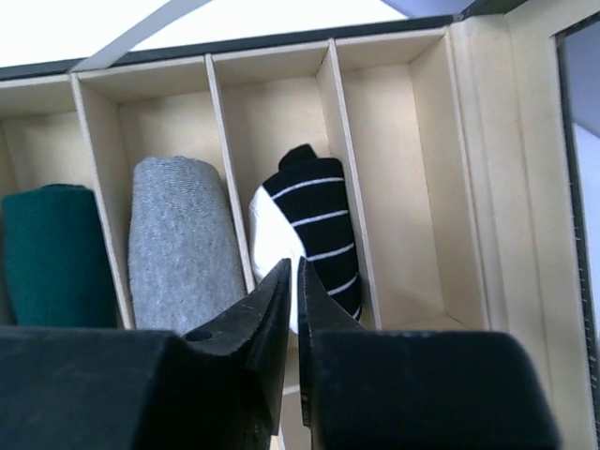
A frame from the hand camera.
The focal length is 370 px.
The rolled dark teal sock at (47, 253), left or right of the fingertips, and how much? A rough figure will do. The off-center distance of the rolled dark teal sock at (47, 253) from the gripper centerline is 4 inches left.
Determine if the rolled grey sock at (178, 244) is positioned left of the end effector. (Y/N) Y
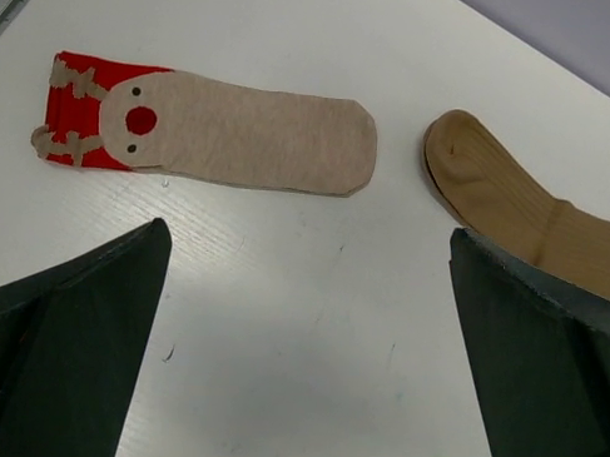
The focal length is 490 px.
The flat brown sock, left or right of the fingertips, and how much? A rough figure will do. The off-center distance of the flat brown sock from the gripper centerline is 8 inches right.
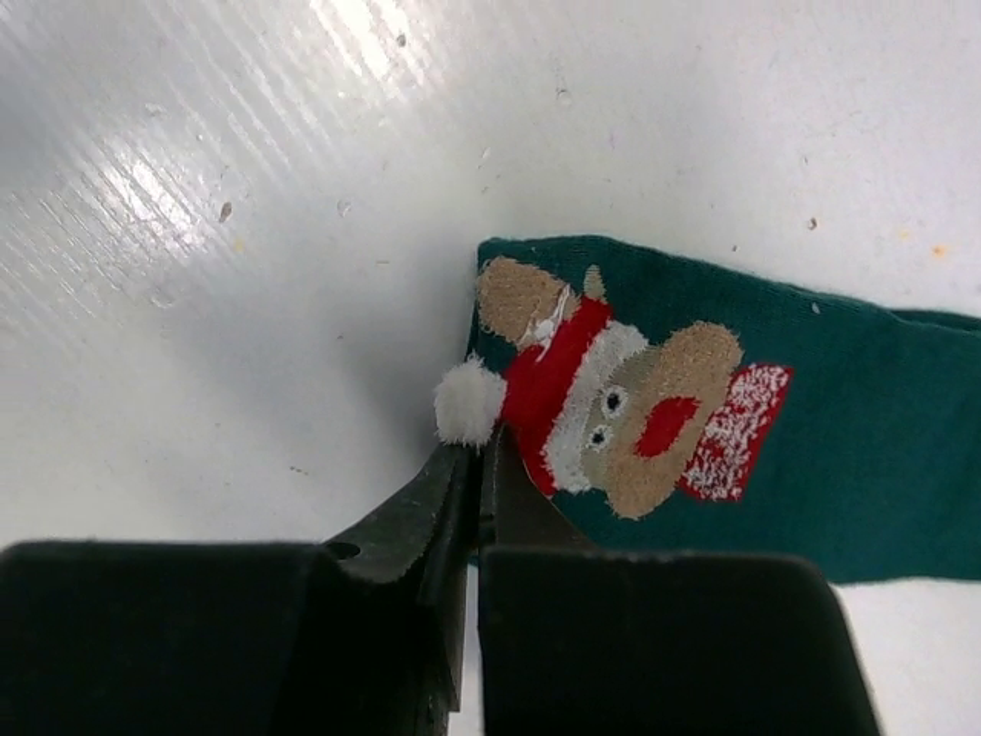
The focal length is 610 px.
The teal sock at (859, 439), left or right of the fingertips, and how much? A rough figure will do. The off-center distance of the teal sock at (859, 439) from the gripper centerline is 4 inches right.
